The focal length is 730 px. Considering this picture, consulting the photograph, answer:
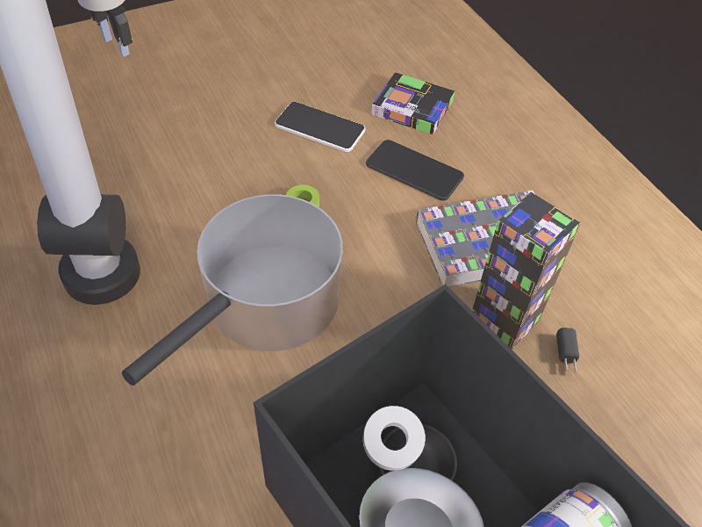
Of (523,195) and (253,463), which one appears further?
(523,195)

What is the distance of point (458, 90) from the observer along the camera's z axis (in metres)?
1.41

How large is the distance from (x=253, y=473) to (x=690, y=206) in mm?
1704

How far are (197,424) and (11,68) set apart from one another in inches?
19.14

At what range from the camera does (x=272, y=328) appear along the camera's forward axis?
983mm

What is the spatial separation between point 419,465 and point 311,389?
224mm

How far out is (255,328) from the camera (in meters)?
0.99

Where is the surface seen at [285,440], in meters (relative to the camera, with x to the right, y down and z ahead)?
(-0.064, 0.173, 0.712)

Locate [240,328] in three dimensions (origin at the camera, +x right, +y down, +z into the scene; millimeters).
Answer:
(-151, 88, 995)

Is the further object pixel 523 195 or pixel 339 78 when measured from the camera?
pixel 339 78

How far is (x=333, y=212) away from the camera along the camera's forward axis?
1.20 m

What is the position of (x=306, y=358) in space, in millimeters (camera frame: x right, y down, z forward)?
(-63, 134, 1025)

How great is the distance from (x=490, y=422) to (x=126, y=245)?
1.941 ft

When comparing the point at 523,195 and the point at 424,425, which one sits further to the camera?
the point at 523,195

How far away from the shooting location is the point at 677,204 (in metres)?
2.13

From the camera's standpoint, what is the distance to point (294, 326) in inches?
38.99

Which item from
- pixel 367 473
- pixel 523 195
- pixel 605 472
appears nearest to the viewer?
pixel 605 472

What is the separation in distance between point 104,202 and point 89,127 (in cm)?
38.9

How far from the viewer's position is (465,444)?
3.114 feet

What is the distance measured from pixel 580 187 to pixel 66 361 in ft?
2.86

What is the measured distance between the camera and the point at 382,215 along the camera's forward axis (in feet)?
3.94

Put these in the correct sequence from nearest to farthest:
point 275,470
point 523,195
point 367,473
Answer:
point 275,470 < point 367,473 < point 523,195

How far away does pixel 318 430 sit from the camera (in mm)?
880
